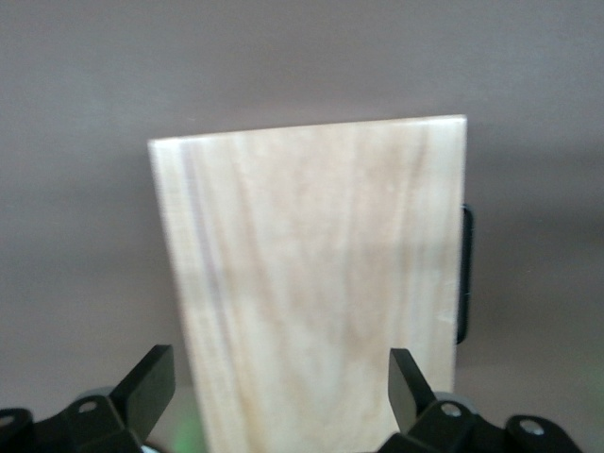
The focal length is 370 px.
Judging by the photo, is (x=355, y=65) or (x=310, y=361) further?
(x=355, y=65)

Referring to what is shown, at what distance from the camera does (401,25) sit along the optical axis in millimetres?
463

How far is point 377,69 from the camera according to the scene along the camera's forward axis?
47.8 centimetres

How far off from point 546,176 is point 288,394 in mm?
462

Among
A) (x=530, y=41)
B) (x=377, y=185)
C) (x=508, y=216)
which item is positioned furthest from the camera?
(x=508, y=216)

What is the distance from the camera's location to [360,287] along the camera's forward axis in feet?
1.084

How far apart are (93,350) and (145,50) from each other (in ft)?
1.547

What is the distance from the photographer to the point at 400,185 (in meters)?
0.307

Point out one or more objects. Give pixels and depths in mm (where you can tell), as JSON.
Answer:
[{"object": "handle", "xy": [464, 273]}, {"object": "box", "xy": [321, 273], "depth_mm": 326}]

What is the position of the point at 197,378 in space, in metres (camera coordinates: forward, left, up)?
(0.360, 0.106, -0.147)

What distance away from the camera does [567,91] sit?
0.486 metres

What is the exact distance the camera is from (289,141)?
0.968 ft

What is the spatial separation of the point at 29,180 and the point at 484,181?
65.1 cm

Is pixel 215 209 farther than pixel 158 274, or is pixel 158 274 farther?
pixel 158 274

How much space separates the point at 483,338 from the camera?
593mm

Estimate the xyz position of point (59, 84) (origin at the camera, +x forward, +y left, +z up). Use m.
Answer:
(0.481, 0.325, 0.194)

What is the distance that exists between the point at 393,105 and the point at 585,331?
485 millimetres

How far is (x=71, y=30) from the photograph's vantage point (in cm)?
46.3
